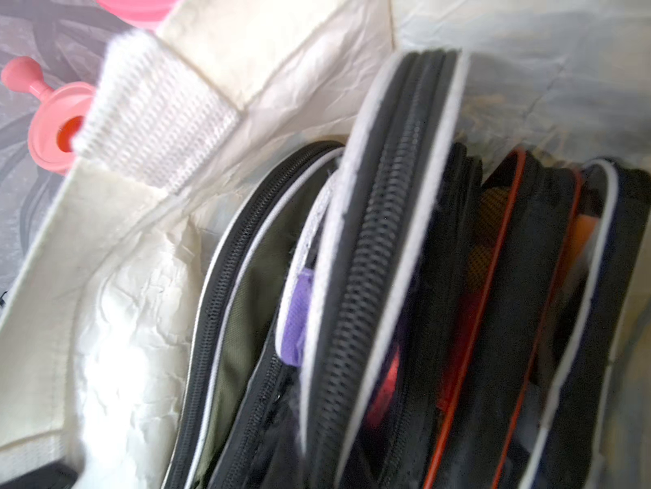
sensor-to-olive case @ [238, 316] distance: 0.142m
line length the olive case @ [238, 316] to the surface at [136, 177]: 0.079m
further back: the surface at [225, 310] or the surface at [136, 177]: the surface at [225, 310]
